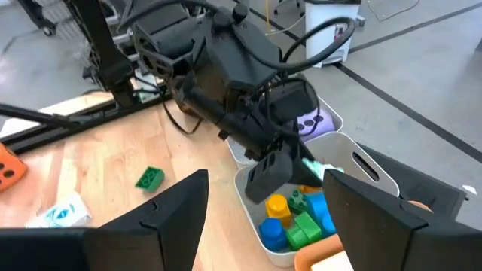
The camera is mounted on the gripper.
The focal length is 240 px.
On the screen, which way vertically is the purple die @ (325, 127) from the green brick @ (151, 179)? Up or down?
up
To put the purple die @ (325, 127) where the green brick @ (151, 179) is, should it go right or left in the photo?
left
